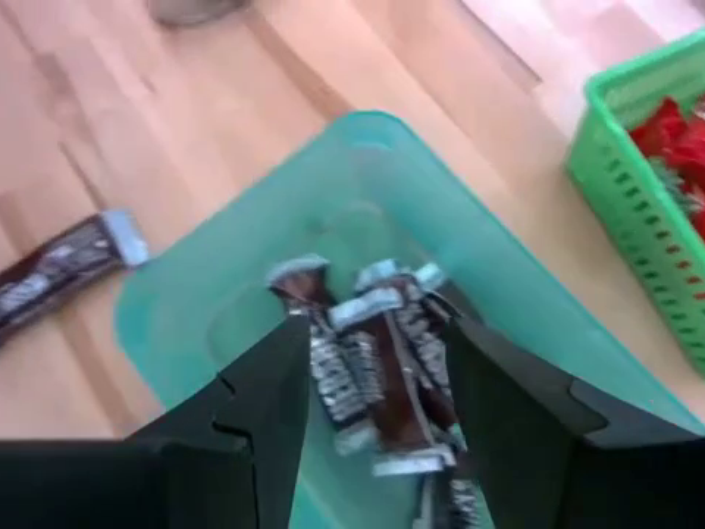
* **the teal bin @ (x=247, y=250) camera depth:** 21.5 cm.
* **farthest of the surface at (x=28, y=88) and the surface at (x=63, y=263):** The surface at (x=28, y=88).
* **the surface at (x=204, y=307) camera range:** 22.3 cm.
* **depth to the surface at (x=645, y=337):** 22.3 cm.
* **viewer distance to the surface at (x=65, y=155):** 24.3 cm.
